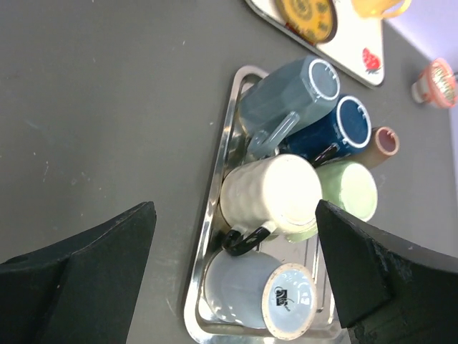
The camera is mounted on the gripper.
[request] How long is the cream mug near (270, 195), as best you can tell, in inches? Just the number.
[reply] 4.5
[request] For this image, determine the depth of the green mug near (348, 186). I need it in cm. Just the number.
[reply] 32.8
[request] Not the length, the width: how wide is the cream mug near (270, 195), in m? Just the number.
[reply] 0.077
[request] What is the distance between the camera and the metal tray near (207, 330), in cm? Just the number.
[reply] 29.6
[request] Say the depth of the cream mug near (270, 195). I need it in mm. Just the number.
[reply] 270
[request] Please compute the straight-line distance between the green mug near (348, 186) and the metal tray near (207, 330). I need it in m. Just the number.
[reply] 0.225
